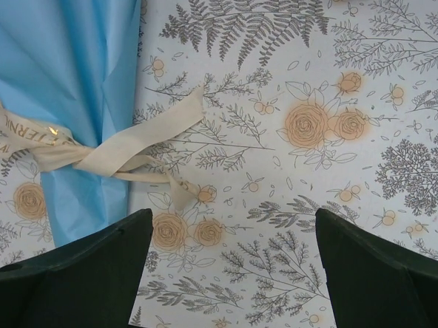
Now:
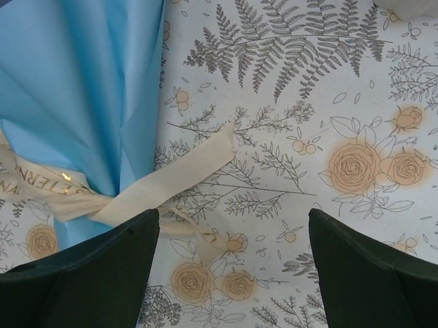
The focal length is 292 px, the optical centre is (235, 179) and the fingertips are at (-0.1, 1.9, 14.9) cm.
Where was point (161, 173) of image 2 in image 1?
[139, 127]
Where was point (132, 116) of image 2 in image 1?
[113, 70]
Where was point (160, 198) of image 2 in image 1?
[138, 148]
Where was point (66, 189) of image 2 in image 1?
[53, 141]
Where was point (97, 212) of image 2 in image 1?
[81, 160]
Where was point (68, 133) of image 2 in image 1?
[56, 89]
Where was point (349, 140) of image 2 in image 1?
[302, 102]
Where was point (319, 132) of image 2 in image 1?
[277, 95]
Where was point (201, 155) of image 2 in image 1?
[175, 114]
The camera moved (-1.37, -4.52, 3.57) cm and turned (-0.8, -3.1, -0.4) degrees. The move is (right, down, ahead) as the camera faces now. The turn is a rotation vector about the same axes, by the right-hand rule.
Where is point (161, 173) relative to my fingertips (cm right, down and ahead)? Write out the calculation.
Match in image 1: (139, 127)
Lens distortion: small
Corrected for the turn = (139, 127) rotated by (0.8, 3.1, 0.4) degrees = (156, 123)
Shift in y = 123 − 173 = -50 px
Pixels from centre = 123 − 179 = -56 px
Depth = (focal length × move down − pixels from centre × move ahead) / shift = (292 × (-4.52) − (-56) × 3.57) / (-50) = (-1319.84 − (-199.92)) / (-50) = -1119.92 / (-50) = 22.4 cm
Right of the camera = (x − centre x) × depth / focal length = (161 − 235) × 22.4 / 292 = -5.7 cm
Down from the camera = (y − centre y) × depth / focal length = (173 − 179) × 22.4 / 292 = -0.5 cm
Offset = (right, down, depth) − fingertips = (-5.7, -0.5, 22.4) − (-0.1, 1.9, 14.9) = (-5.6, -2.4, 7.5) cm
Would the fingertips close on that exact spot? no
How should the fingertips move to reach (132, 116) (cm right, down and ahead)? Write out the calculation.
Match in image 1: (113, 70)
Lens distortion: small
Corrected for the turn = (113, 70) rotated by (0.8, 3.1, 0.4) degrees = (131, 67)
Shift in y = 67 − 116 = -49 px
Pixels from centre = 67 − 179 = -112 px
Depth = (focal length × move down − pixels from centre × move ahead) / shift = (292 × (-4.52) − (-112) × 3.57) / (-49) = (-1319.84 − (-399.84)) / (-49) = -920 / (-49) = 18.8 cm
Right of the camera = (x − centre x) × depth / focal length = (132 − 235) × 18.8 / 292 = -6.6 cm
Down from the camera = (y − centre y) × depth / focal length = (116 − 179) × 18.8 / 292 = -4.1 cm
Offset = (right, down, depth) − fingertips = (-6.6, -4.1, 18.8) − (-0.1, 1.9, 14.9) = (-6.5, -6.0, 3.9) cm
Would the fingertips close on that exact spot? no
